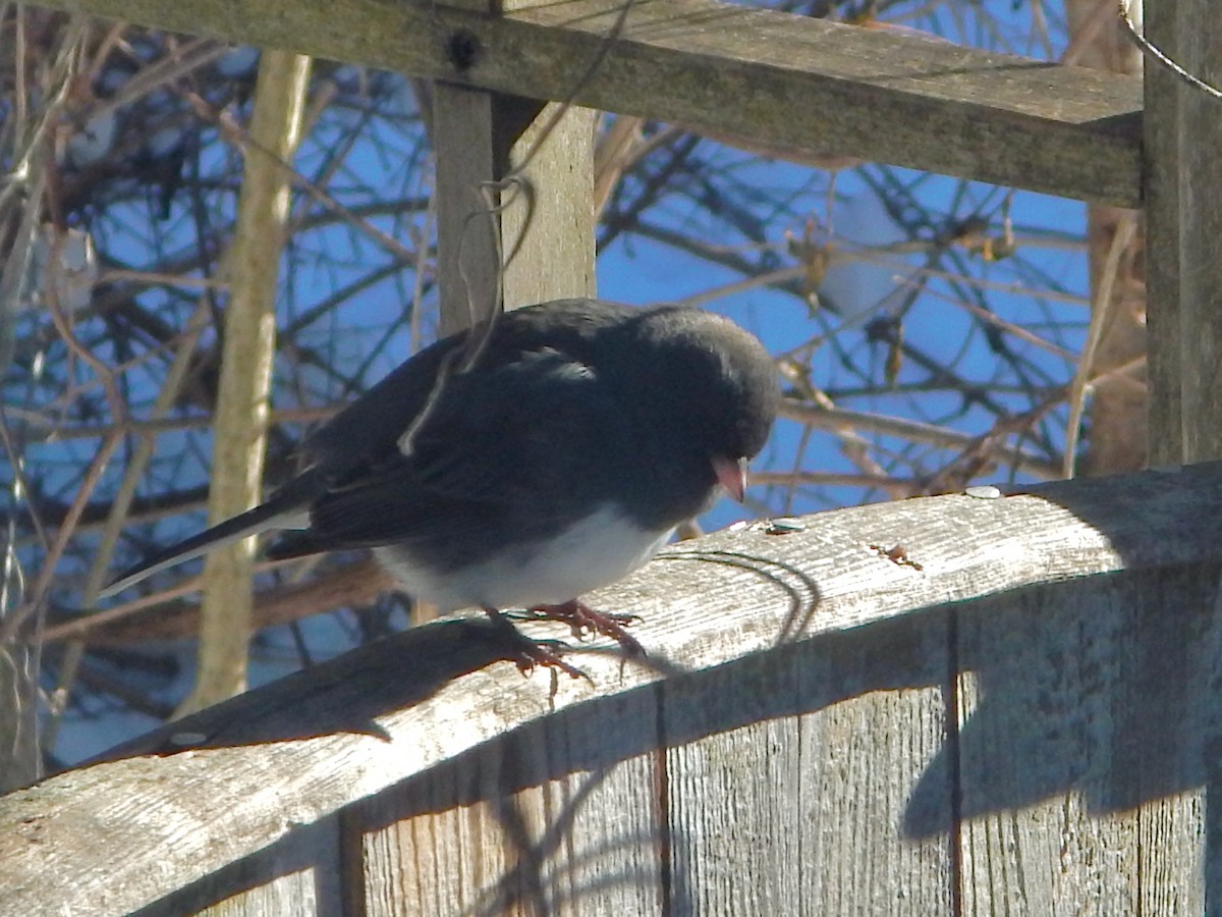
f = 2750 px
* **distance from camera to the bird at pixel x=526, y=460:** 53.3 cm
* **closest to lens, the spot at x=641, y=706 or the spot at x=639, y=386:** the spot at x=641, y=706
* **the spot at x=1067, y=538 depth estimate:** 45.5 cm
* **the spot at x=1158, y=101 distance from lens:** 48.9 cm
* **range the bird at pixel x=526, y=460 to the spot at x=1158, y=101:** 13.7 cm
